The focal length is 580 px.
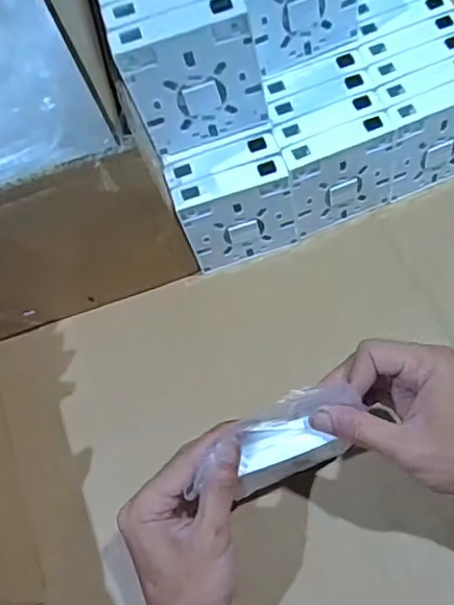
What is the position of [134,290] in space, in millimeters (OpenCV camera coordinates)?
(-72, -4, 513)

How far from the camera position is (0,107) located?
491 millimetres

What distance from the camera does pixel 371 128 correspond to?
44.8 centimetres

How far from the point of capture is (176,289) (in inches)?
20.01

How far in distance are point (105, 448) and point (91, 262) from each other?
143mm

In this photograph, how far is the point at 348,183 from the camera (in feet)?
1.56

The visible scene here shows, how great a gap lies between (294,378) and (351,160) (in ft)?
0.57

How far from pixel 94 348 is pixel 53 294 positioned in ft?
0.17

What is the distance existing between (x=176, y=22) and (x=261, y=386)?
0.818 feet

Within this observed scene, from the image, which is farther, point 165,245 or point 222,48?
point 165,245

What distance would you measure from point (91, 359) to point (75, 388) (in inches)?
1.07

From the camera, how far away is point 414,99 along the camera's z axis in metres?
0.45

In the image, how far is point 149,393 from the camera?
0.48 metres

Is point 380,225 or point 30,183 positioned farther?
point 380,225

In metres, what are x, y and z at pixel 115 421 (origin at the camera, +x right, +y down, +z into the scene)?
(-0.085, 0.099, 0.469)

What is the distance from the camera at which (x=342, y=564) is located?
0.38 metres

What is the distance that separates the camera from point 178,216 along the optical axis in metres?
0.45

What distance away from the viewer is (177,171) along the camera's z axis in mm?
461

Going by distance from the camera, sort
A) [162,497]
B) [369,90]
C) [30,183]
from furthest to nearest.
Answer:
[369,90]
[30,183]
[162,497]

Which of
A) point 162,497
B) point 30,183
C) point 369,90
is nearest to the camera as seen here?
point 162,497

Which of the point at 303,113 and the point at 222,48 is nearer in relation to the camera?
the point at 222,48

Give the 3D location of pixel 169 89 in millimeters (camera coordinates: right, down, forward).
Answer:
(-31, -132, 423)

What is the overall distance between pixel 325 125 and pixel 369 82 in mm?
51
